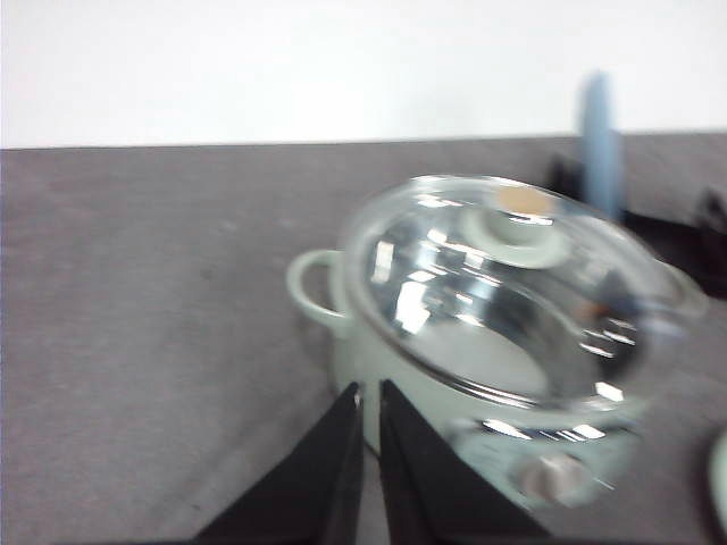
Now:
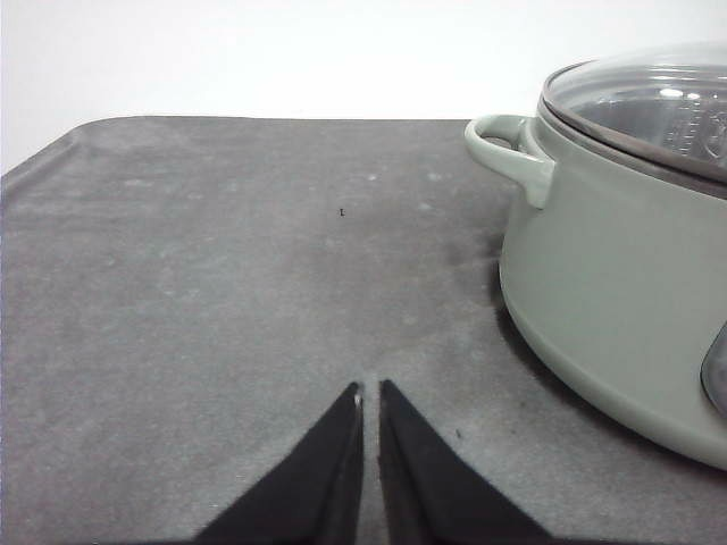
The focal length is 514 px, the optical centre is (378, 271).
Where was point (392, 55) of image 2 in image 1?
[243, 89]
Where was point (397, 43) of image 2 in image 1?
[246, 79]
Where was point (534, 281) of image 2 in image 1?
[346, 381]
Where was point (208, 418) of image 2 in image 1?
[116, 506]
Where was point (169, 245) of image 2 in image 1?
[51, 331]
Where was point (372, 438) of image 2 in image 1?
on the gripper
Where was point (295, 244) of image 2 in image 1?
[168, 318]
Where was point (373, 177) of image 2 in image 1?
[232, 227]
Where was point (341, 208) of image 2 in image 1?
[205, 269]
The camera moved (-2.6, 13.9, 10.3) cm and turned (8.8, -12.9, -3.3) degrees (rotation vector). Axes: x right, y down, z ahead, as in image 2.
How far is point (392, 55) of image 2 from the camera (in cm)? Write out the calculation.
Match in image 1: (243, 89)
Lens distortion: small
With the camera's turn undone = (243, 89) rotated by (-8.8, 12.9, 3.3) degrees = (372, 174)
Shift in y = 174 - 55 = 119 px
Pixels from centre = 174 - 271 = -97 px
Depth = (focal length * move down - pixels from centre * move ahead) / shift = (514 * 13.9 - (-97) * 10.3) / 119 = (7144.6 - (-999.1)) / 119 = 8143.7 / 119 = 68.4 cm
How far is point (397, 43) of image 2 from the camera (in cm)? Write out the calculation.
Match in image 1: (246, 79)
Lens distortion: small
With the camera's turn undone = (246, 79) rotated by (-8.8, 12.9, 3.3) degrees = (376, 166)
Shift in y = 166 - 43 = 123 px
Pixels from centre = 166 - 271 = -105 px
Depth = (focal length * move down - pixels from centre * move ahead) / shift = (514 * 13.9 - (-105) * 10.3) / 123 = (7144.6 - (-1081.5)) / 123 = 8226.1 / 123 = 66.9 cm
